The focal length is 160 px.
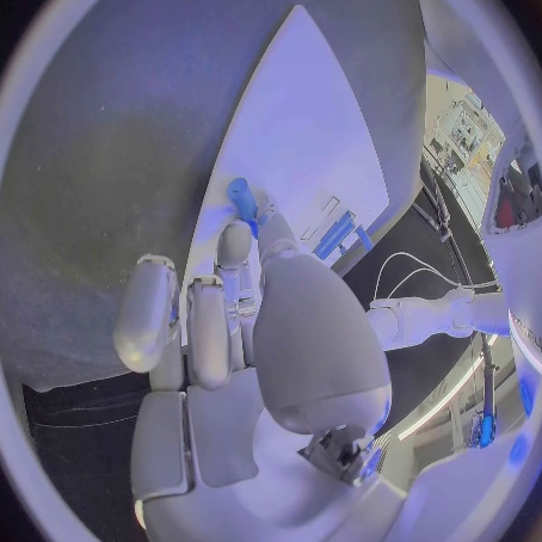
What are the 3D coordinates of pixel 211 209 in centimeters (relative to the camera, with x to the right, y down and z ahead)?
(-4.1, -3.5, 10.6)

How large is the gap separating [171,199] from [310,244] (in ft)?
0.54

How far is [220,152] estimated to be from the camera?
0.08 metres

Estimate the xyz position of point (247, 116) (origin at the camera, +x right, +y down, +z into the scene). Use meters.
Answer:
(-0.012, -0.067, 0.071)

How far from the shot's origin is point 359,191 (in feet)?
0.65

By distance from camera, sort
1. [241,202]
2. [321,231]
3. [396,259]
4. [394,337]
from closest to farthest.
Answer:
[241,202] < [321,231] < [394,337] < [396,259]

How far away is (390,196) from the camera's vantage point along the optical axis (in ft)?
0.95

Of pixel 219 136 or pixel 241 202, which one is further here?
pixel 241 202

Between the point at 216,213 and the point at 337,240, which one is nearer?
the point at 216,213

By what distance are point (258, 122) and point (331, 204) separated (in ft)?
0.38

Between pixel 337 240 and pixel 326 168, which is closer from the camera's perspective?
pixel 326 168

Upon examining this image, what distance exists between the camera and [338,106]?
88 millimetres

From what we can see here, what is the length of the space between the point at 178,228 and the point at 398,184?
0.40 m

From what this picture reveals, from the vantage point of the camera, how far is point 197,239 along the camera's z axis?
118 mm

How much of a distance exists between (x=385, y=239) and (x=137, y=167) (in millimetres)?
842

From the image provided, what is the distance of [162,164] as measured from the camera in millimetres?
70

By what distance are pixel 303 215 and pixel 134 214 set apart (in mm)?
152

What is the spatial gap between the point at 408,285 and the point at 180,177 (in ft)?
2.80

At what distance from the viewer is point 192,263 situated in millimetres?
134

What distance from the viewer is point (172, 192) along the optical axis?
0.280 ft

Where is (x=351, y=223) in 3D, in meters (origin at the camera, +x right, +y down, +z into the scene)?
(0.101, -0.047, 0.185)

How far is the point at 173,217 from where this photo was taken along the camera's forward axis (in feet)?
0.32

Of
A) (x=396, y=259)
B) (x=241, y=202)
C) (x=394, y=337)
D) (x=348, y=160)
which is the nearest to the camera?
(x=241, y=202)
